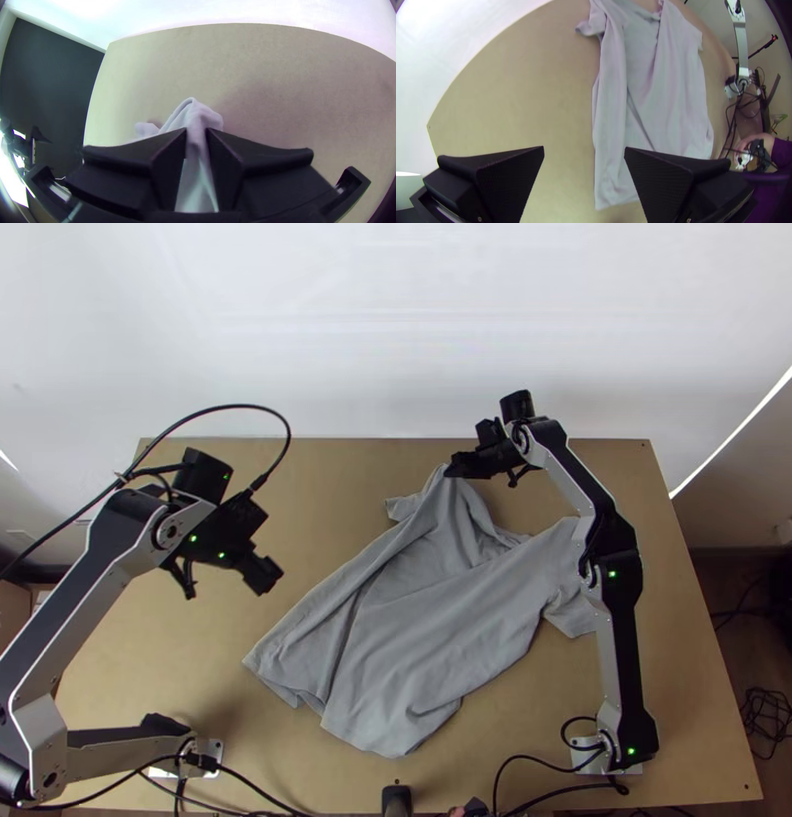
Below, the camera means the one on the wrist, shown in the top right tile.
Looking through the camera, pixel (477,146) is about 27.0 cm away.
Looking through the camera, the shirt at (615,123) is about 29.5 cm away.
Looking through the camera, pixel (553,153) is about 27.9 cm away.
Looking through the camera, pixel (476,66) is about 30.7 cm away.
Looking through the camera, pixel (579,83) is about 30.9 cm away.
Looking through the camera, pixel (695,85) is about 32.2 cm away.
